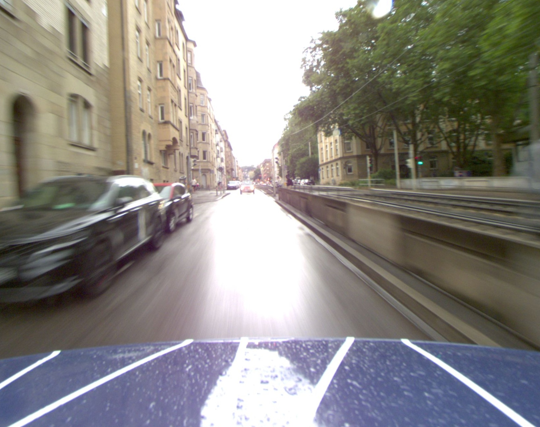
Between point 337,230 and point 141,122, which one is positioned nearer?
point 337,230

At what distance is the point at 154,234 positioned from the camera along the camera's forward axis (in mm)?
6863

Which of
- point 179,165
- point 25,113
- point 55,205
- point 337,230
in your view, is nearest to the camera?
point 55,205

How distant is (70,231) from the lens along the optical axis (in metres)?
4.04

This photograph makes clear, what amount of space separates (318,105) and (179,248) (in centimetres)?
3314

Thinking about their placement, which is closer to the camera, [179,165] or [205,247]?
[205,247]

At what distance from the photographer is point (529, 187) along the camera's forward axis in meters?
2.85

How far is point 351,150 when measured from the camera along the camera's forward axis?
5357 centimetres

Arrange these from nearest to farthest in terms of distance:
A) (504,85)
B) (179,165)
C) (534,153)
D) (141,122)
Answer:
(534,153)
(141,122)
(504,85)
(179,165)

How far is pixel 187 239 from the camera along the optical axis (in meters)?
8.78

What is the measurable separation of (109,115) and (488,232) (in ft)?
60.0

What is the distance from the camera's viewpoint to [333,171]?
61.5m

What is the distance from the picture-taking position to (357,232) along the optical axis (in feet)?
20.2

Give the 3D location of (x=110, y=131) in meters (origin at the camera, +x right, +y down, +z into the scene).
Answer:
(-9.37, -4.76, 17.18)

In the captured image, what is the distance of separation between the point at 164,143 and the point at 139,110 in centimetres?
465

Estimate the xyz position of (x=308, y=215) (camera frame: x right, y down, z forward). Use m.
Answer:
(1.23, 0.04, 11.04)

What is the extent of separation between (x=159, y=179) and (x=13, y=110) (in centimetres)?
1401

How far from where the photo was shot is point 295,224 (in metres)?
10.1

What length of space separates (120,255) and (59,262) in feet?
4.42

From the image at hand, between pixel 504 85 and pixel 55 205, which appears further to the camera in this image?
pixel 504 85

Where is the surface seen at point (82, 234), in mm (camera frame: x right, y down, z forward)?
(-2494, 269, 3997)

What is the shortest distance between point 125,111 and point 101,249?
51.5 ft

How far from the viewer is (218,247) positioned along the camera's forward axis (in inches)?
307
